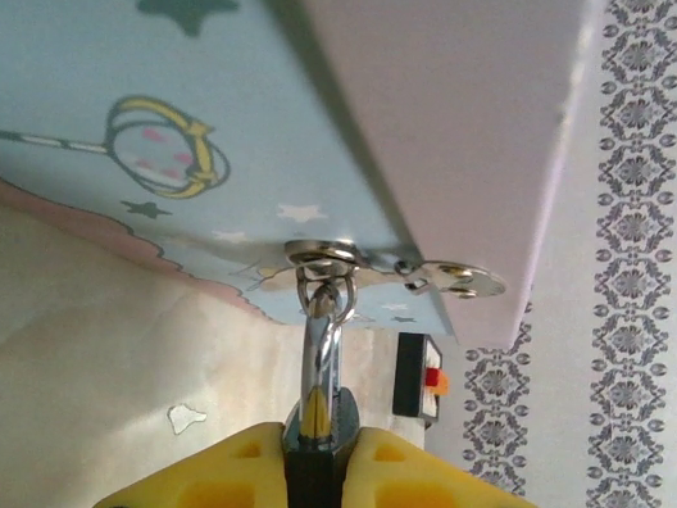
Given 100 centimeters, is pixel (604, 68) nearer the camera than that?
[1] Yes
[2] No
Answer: [1]
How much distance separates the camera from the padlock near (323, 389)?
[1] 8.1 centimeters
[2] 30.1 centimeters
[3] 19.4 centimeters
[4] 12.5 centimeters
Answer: [1]
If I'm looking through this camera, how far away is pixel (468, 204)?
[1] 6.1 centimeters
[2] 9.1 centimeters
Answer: [1]
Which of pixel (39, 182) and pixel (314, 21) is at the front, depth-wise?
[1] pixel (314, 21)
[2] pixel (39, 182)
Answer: [1]
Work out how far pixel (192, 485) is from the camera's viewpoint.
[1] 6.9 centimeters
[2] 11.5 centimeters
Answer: [1]
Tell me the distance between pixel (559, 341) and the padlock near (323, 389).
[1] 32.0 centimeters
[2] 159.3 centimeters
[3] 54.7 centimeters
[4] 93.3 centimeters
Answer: [3]
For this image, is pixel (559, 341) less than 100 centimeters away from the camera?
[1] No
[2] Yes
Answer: [2]
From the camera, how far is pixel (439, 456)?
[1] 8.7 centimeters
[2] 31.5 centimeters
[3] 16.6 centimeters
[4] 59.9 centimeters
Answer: [4]
